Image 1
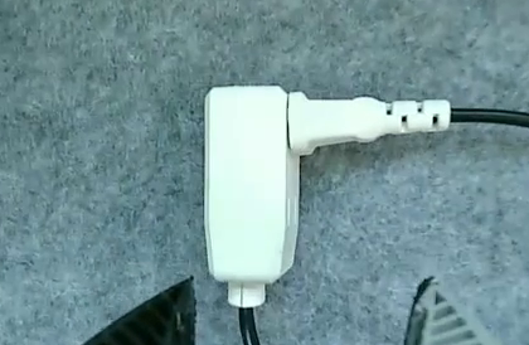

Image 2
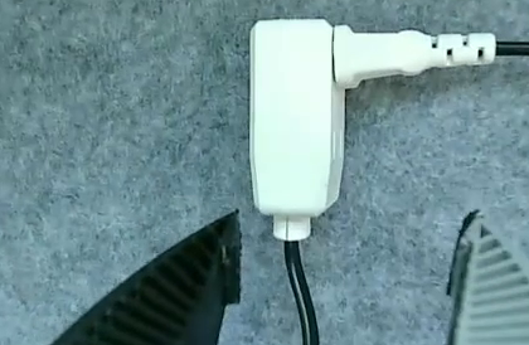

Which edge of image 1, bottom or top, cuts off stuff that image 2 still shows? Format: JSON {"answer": "bottom"}
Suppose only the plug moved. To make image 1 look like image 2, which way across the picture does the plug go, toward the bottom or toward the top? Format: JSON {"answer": "toward the top"}
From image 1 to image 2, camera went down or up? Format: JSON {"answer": "down"}
